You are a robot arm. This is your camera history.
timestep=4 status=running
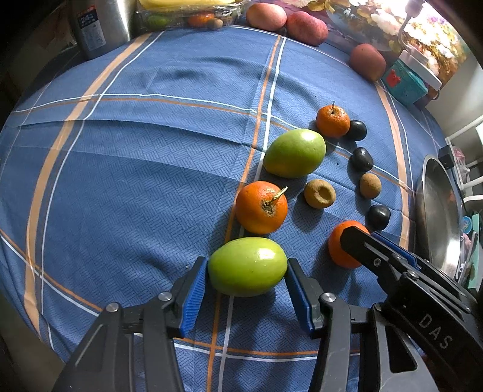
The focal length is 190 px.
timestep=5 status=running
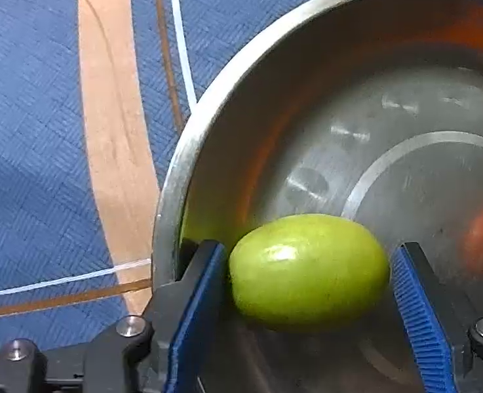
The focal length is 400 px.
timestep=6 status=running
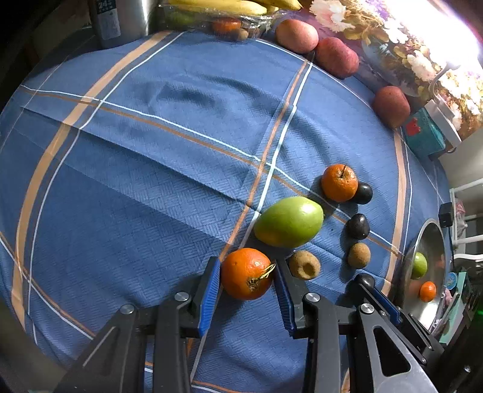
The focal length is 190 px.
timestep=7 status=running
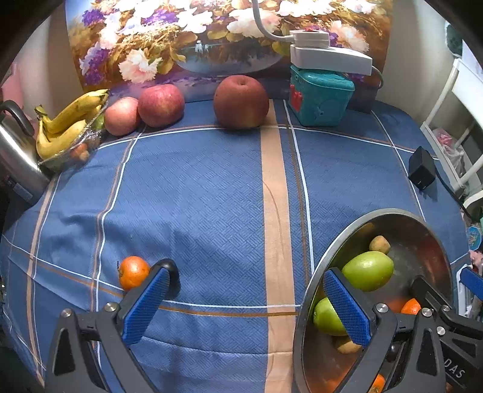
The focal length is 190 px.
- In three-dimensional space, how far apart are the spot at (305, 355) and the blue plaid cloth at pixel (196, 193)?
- 19.1 cm
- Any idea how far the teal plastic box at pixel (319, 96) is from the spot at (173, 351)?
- 34.1 cm
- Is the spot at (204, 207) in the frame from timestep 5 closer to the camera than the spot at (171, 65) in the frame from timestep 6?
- yes
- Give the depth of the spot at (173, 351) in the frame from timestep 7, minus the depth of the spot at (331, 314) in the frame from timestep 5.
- 2.3 cm
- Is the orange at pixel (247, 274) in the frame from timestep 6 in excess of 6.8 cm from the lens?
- yes
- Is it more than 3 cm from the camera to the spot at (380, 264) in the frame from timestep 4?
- yes
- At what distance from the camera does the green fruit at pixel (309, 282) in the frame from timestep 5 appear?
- 10.7 cm
